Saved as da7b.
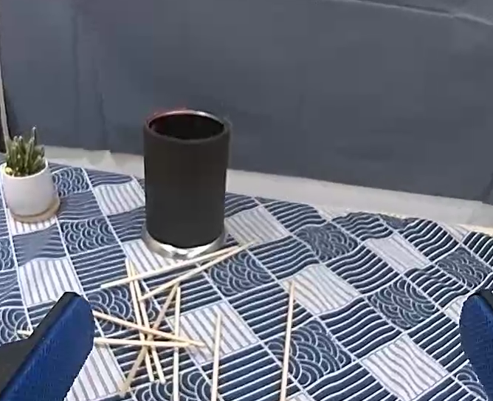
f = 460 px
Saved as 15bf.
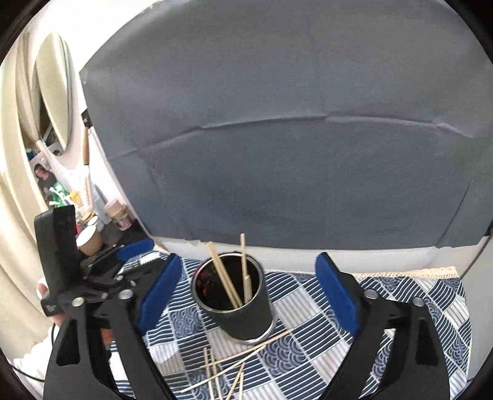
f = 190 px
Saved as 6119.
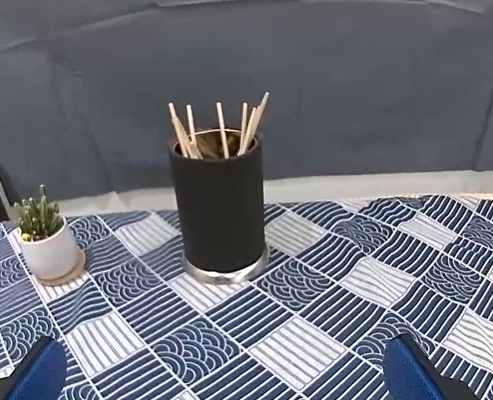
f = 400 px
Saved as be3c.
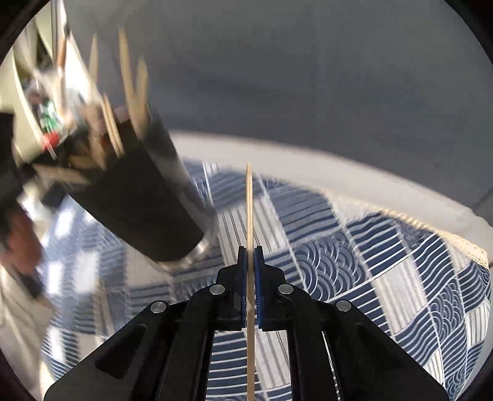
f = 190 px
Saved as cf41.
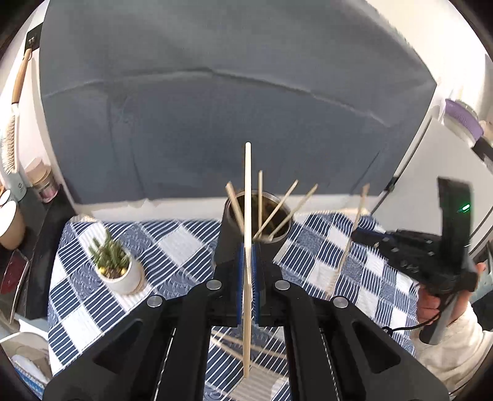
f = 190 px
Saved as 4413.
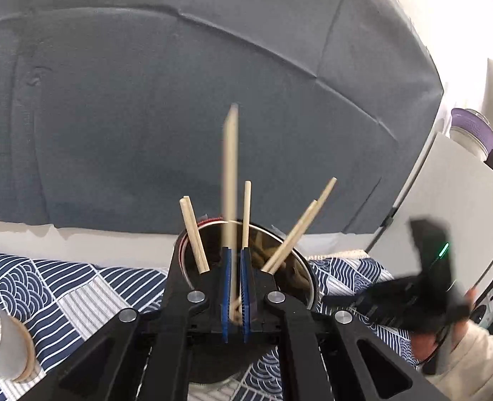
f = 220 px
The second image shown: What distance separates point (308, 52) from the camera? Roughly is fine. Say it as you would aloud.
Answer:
Nineteen centimetres
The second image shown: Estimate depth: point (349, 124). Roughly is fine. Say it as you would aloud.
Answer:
Twenty-four centimetres
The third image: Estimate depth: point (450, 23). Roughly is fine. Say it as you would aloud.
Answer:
Fifty-four centimetres
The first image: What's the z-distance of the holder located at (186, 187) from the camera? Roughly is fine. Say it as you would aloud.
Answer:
Fifty-four centimetres
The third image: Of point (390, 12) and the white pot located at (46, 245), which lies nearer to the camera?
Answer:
The white pot located at (46, 245)
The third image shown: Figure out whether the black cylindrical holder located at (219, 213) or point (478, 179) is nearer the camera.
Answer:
The black cylindrical holder located at (219, 213)
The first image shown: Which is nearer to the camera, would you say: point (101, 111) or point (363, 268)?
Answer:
Point (363, 268)
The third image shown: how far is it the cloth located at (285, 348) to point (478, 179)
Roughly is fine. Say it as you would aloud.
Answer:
Fifty-five centimetres
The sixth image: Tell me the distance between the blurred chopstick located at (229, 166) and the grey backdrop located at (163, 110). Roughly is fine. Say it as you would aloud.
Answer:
Twelve centimetres
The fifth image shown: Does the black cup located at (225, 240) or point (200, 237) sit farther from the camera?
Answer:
Point (200, 237)
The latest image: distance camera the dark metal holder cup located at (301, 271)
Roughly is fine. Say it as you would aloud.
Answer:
Sixteen centimetres
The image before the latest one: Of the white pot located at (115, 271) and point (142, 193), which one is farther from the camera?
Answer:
Point (142, 193)
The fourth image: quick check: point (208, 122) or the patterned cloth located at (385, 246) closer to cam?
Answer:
The patterned cloth located at (385, 246)
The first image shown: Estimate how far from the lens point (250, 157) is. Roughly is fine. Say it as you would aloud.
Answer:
Seventy-six centimetres
